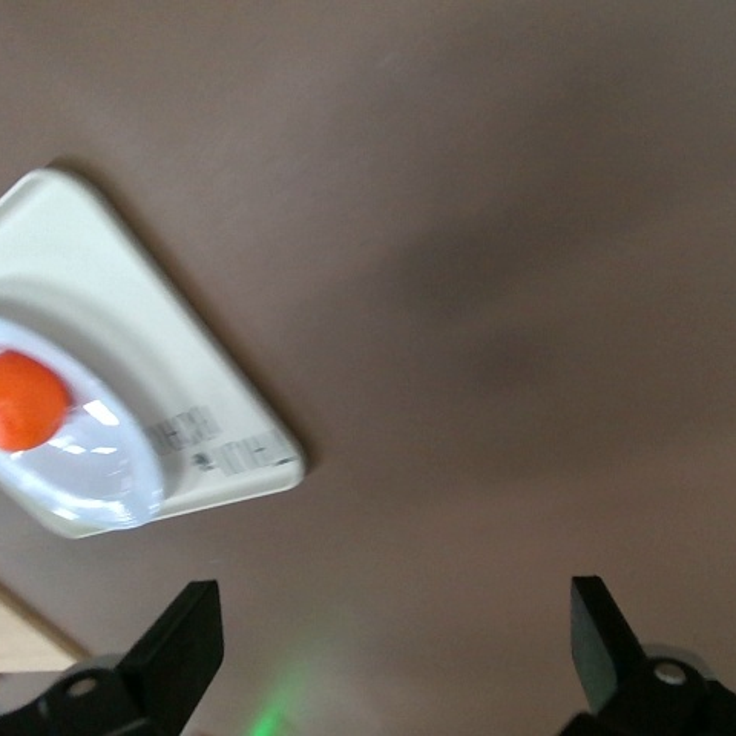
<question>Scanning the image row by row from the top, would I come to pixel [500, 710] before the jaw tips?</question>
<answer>No.</answer>
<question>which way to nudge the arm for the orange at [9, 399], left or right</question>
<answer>That's left.</answer>
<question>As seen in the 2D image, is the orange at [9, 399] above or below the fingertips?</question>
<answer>The orange at [9, 399] appears above the fingertips in the 2D image.</answer>
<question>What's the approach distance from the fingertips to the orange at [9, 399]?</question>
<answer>Approx. 27.1 centimeters.</answer>
